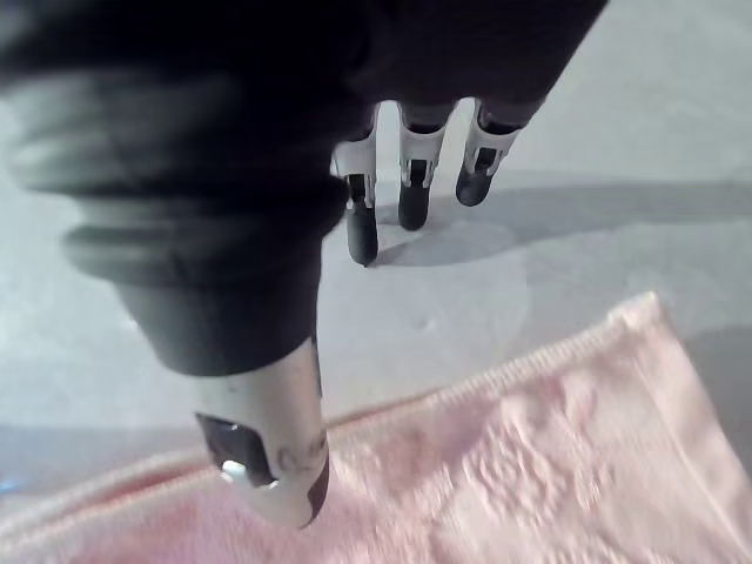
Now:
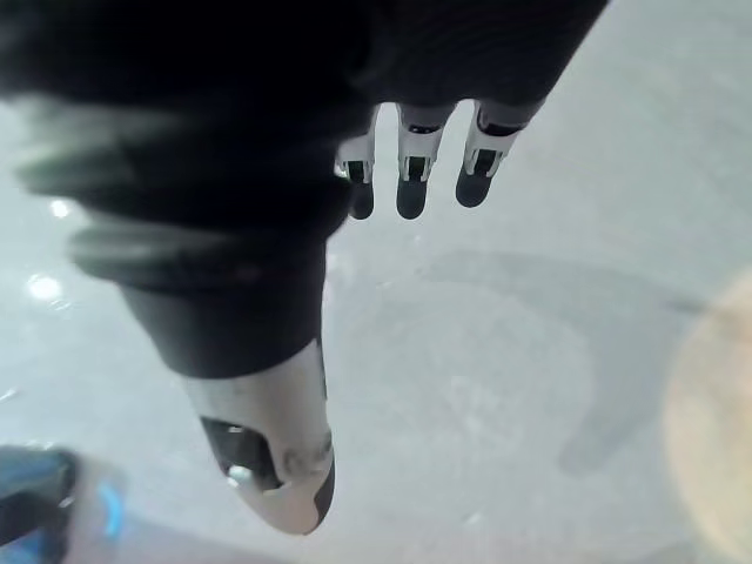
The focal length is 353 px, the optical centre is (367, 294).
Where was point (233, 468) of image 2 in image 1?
on the gripper
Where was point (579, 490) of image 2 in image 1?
[497, 291]
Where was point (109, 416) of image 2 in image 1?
out of view
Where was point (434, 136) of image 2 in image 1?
on the gripper
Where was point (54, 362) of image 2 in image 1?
out of view
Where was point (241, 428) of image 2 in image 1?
on the gripper
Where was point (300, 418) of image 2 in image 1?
on the gripper
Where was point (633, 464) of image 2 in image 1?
[547, 252]
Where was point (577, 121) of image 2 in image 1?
out of view
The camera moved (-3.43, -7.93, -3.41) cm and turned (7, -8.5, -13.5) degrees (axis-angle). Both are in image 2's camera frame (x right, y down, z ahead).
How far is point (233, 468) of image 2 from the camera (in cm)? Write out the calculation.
Match in image 1: it moves with the camera, so can't triangulate
Depth by eye ≈ 7.5 cm
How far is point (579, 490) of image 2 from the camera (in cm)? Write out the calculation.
Match in image 1: (497, 291)
Lens distortion: small
Without the rotation = (497, 291) rotated by (-7, 8.5, 13.5) degrees = (554, 375)
Disparity in y = 375 - 490 = -115 px
Pixels from centre = 375 - 294 = 81 px
Depth = (focal length * move down - pixels from centre * move ahead) / disparity = (353 * (-7.93) - 81 * (-3.41)) / (-115) = (-2799.29 - (-276.21)) / (-115) = -2523.08 / (-115) = 21.9 cm
